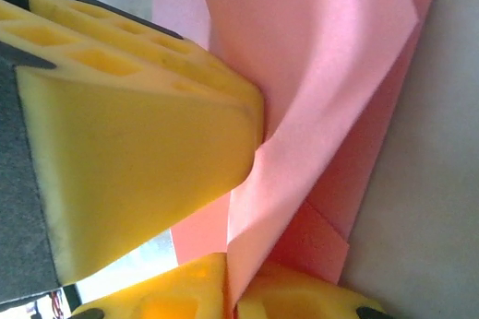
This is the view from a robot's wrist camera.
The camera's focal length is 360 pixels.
Operator: If the end effector wanted to touch the paper at column 312, row 9, how should it shift along each of its own axes? [mm]
Robot: 14 right / 64 up / 1 forward
